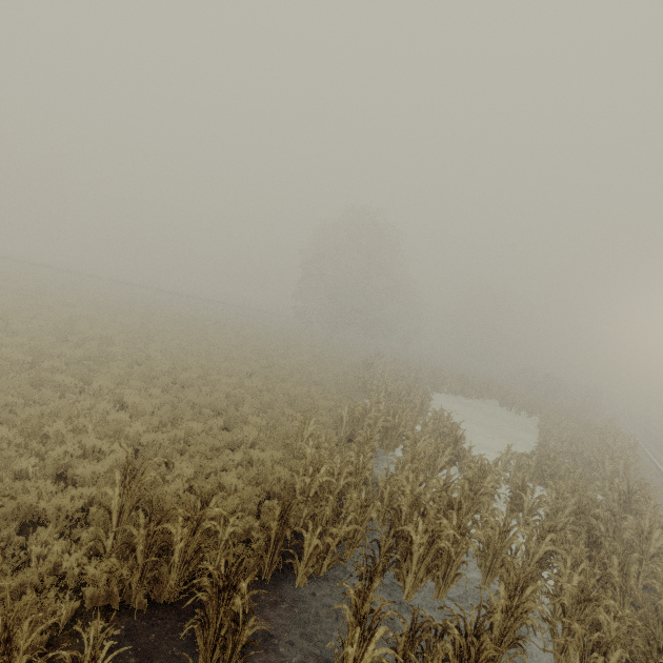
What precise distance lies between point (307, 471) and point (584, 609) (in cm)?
543

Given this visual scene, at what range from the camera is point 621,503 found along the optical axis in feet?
33.2

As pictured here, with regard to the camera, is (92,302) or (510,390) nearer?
(92,302)

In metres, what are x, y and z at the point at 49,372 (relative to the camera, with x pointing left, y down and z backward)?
(9.32, 1.36, -11.17)

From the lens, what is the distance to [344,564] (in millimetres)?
6282

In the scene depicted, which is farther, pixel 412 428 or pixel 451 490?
pixel 412 428

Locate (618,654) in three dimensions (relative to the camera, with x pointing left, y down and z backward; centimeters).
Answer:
(-397, 447, -462)

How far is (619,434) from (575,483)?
1490 centimetres

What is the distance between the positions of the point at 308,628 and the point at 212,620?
193 centimetres

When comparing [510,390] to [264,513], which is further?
[510,390]

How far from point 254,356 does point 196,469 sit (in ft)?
47.4

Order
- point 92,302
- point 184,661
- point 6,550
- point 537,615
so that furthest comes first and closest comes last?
1. point 92,302
2. point 537,615
3. point 6,550
4. point 184,661

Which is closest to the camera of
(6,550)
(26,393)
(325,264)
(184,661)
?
(184,661)

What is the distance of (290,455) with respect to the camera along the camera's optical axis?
10.2 metres

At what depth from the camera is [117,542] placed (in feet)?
17.5

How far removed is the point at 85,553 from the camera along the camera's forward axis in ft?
17.3

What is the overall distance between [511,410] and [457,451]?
2319 cm

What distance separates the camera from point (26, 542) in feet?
16.5

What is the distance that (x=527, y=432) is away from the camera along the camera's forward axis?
26.6m

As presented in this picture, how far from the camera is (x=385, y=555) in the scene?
261 inches
